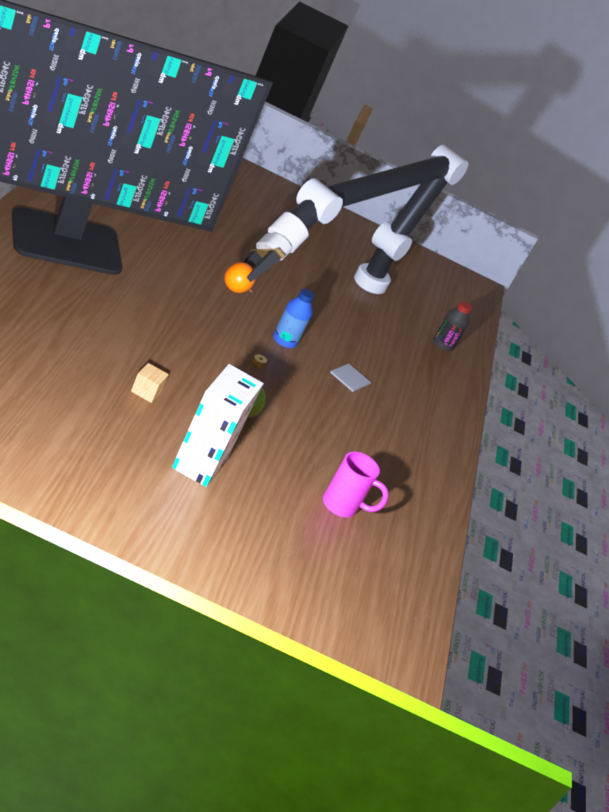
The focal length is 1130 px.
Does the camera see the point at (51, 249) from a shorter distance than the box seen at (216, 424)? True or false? False.
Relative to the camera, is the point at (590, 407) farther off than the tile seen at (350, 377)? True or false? True.
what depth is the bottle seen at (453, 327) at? 255 centimetres.
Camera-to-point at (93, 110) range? 212 centimetres.
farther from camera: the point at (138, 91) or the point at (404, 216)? The point at (404, 216).
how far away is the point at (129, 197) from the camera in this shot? 226 centimetres.
